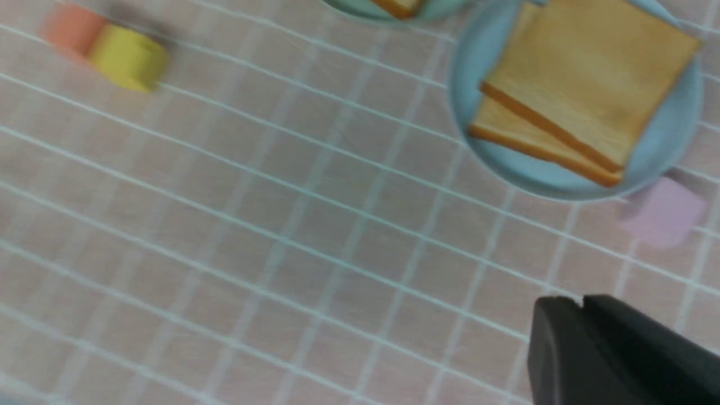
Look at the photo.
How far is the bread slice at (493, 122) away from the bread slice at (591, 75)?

Approx. 7.3 cm

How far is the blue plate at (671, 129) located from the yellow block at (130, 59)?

Approx. 41.2 cm

